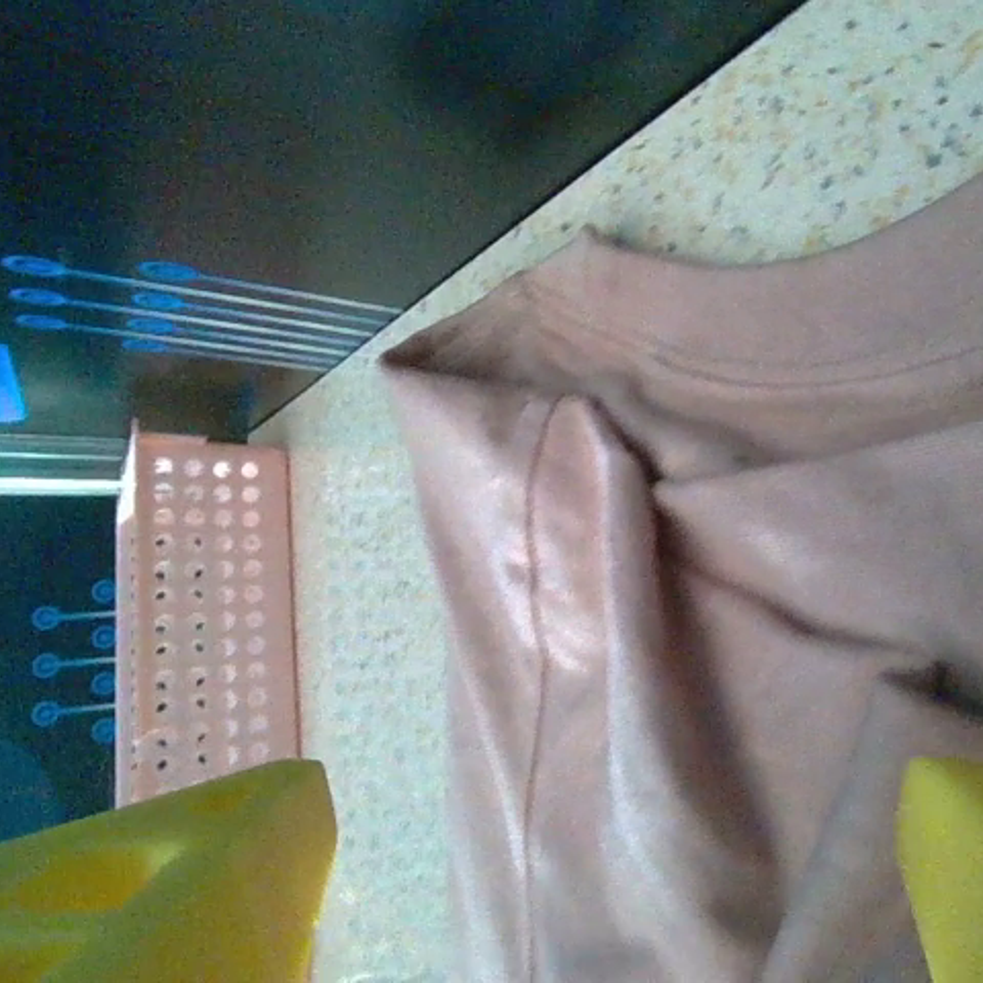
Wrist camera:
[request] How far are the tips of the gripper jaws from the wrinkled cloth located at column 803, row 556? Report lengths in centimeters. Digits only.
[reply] 6.7
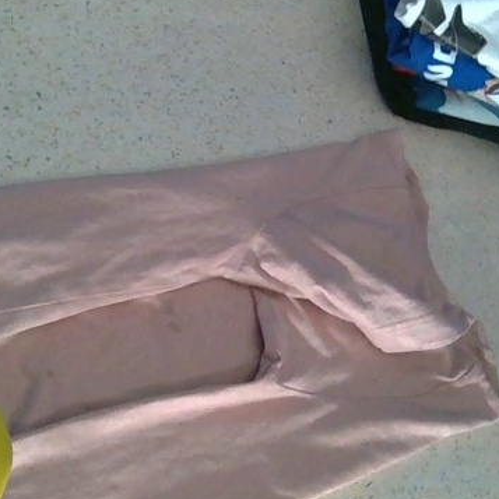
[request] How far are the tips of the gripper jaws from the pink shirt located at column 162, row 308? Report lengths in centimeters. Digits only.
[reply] 29.8
